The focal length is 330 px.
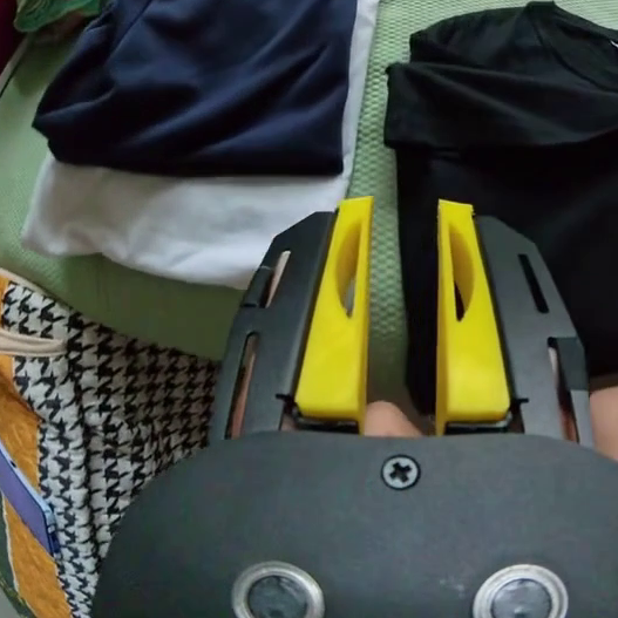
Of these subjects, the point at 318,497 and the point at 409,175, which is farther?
the point at 409,175

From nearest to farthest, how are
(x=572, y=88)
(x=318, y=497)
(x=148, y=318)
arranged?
(x=318, y=497) < (x=572, y=88) < (x=148, y=318)

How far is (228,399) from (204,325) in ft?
0.763

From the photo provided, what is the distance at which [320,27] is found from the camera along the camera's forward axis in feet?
0.663

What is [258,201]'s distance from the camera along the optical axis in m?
0.241

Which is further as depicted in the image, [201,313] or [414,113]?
[201,313]

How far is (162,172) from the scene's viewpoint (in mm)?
243

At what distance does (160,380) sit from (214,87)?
15.02 inches

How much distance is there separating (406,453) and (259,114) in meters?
0.249

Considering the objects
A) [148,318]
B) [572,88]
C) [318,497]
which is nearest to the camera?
[318,497]

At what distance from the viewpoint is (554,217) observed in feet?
0.657

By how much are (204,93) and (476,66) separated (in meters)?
0.238

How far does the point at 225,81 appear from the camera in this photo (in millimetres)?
221

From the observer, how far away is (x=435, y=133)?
0.218 meters

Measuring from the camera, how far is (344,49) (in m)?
0.206

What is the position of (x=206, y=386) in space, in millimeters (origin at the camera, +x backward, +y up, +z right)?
(-536, -127, -167)

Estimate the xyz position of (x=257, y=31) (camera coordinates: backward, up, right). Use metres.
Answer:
(-0.211, 0.220, -0.060)

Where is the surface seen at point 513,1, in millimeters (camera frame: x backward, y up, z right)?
(-202, 336, 208)

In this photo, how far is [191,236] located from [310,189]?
99 millimetres

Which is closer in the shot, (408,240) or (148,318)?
(408,240)

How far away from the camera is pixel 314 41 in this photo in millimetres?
206

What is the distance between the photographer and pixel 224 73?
221 mm

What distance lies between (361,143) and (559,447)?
0.848ft
